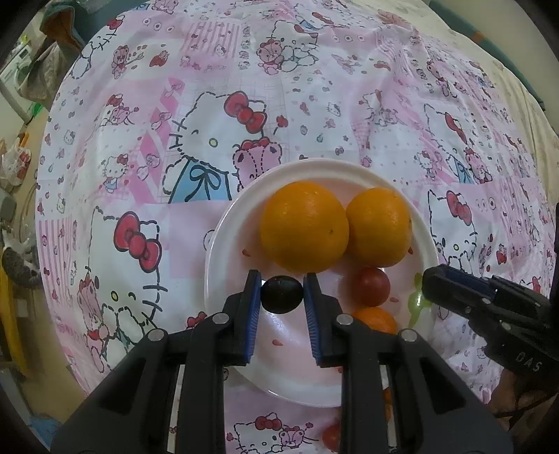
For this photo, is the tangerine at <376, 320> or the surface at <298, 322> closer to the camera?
the tangerine at <376, 320>

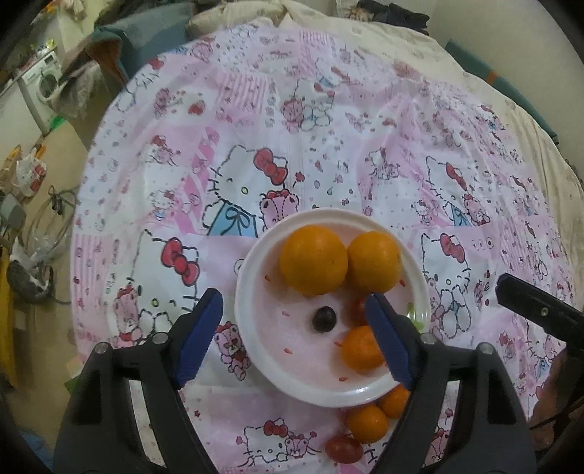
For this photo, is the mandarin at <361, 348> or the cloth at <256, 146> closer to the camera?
the mandarin

